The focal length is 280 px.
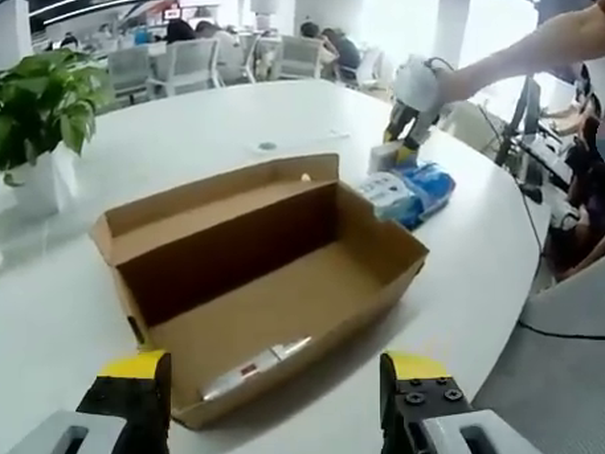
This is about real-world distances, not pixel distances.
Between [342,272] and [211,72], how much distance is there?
2.297m

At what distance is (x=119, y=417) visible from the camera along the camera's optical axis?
2.10 inches

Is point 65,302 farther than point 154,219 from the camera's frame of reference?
No

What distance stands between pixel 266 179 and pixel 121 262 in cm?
30.0

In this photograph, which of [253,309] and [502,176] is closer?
[253,309]

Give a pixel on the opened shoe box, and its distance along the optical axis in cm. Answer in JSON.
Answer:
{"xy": [256, 274], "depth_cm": 34.4}

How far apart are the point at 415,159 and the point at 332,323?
13.88 inches

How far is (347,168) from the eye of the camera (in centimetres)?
57.9

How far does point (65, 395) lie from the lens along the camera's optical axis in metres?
0.177

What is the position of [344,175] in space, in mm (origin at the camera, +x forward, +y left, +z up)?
(557, -86, 104)

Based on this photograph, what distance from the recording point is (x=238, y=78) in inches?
97.01

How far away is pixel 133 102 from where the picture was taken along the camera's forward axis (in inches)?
98.60

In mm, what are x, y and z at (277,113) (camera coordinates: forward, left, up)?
(795, 69, 343)

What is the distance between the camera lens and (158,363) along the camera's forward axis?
0.088 metres

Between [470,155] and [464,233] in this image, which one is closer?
[464,233]

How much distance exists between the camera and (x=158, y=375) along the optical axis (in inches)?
3.23

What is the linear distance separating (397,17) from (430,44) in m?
0.784

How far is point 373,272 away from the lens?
0.362 m
